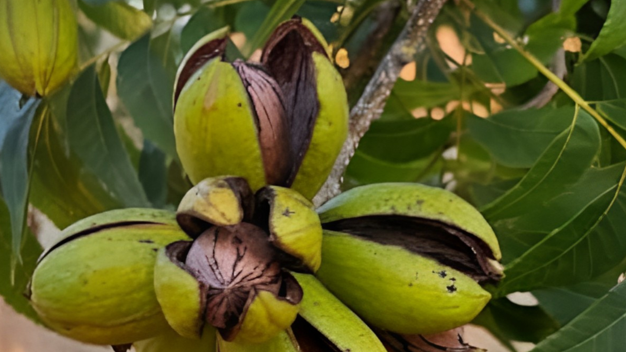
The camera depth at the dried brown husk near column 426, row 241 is 25.7 centimetres.
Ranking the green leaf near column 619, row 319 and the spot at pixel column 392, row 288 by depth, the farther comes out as the green leaf near column 619, row 319.
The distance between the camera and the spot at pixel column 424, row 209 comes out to 25.4 centimetres.
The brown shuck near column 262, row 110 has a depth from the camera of 26.3 centimetres.
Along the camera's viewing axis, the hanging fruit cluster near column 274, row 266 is 23.8 centimetres out.
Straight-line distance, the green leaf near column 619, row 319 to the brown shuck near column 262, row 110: 14.5 centimetres.
